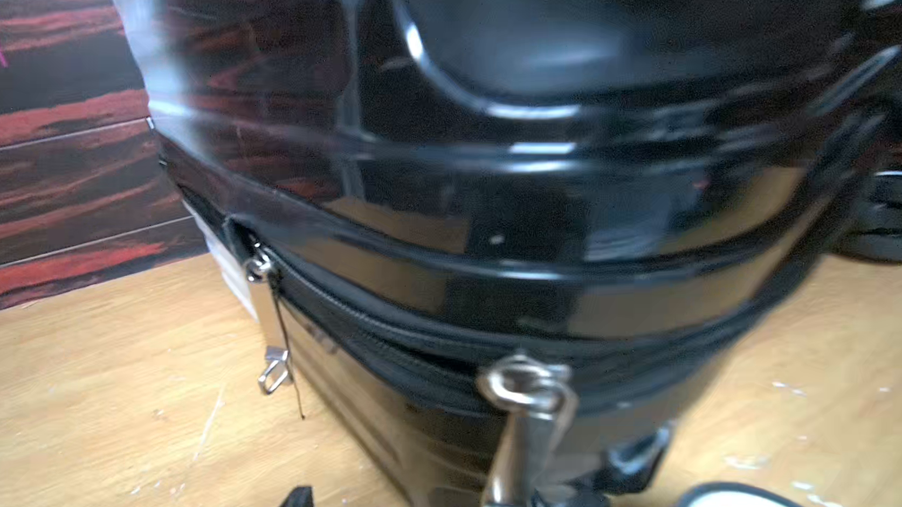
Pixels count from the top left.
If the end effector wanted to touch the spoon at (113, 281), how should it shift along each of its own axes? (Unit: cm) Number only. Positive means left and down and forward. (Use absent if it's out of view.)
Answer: absent
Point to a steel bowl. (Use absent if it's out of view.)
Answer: absent
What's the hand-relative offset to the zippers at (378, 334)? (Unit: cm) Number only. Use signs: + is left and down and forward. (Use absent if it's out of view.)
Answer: 0, -4, 1
